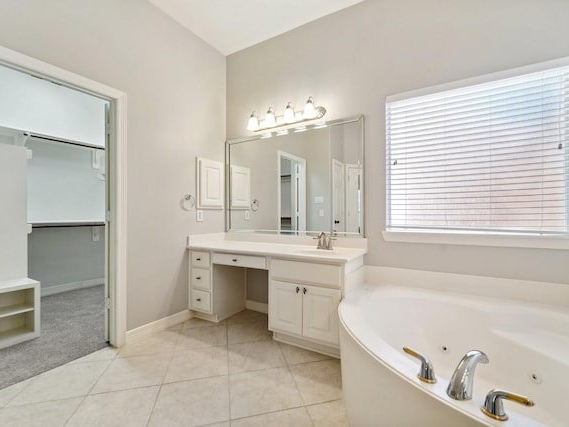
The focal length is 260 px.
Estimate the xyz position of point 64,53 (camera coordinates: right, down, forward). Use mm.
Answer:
(-1511, -1100, 1857)

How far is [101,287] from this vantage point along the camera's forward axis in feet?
12.8

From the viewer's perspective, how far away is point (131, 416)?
4.64 ft

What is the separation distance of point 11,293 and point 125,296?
3.67 feet

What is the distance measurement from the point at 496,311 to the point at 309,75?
2.42 metres

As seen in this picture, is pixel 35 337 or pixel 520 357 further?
pixel 35 337

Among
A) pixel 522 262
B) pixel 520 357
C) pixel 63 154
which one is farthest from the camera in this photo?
pixel 63 154

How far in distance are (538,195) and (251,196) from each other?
241 cm

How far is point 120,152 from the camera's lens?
2.14 meters

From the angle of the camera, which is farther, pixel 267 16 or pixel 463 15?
pixel 267 16

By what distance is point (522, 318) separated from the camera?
1506mm

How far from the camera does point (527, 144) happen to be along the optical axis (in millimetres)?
1694

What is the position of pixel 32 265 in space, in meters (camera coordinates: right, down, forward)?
(-3.12, 0.64, 3.35)

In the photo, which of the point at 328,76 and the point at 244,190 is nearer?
the point at 328,76

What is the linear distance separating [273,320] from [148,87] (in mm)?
2287

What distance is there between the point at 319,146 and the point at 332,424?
6.85 ft

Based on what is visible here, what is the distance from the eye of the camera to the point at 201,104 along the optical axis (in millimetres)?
2860

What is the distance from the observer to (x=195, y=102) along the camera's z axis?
2790mm

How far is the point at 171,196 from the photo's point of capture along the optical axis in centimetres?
255

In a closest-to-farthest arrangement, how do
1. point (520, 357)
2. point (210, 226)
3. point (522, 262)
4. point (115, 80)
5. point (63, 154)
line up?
point (520, 357) → point (522, 262) → point (115, 80) → point (210, 226) → point (63, 154)

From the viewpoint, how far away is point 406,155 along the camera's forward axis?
2.14 meters

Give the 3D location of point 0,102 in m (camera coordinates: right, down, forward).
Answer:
(-3.19, -1.25, 3.06)

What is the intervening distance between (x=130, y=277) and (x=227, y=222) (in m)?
1.17
